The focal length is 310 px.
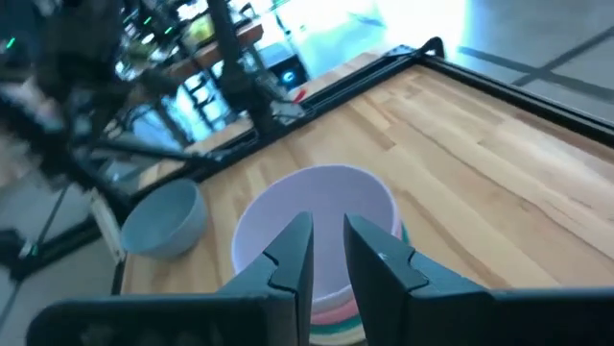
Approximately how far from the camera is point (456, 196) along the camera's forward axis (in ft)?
1.383

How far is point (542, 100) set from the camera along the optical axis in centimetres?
46.7

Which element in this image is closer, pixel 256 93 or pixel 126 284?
pixel 126 284

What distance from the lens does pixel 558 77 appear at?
1.727 meters

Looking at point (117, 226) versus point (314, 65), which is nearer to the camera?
point (117, 226)

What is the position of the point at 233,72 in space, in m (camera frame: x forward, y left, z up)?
(0.595, 0.136, 0.189)

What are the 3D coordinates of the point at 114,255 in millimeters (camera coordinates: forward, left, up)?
(597, 366, -159)

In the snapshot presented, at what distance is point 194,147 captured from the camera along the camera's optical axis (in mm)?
807

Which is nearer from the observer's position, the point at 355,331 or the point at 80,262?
the point at 355,331

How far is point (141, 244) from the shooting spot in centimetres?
52.9

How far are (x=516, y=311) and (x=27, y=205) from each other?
13.989 feet

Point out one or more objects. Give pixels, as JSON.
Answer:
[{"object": "lavender bowl", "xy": [317, 226]}]

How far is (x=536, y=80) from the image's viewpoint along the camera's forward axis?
1.773 metres

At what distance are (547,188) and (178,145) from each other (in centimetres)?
167.5

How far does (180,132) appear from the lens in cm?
168.9

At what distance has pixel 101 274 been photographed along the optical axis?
58.4 centimetres

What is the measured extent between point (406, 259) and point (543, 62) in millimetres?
2377

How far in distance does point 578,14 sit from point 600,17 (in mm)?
137
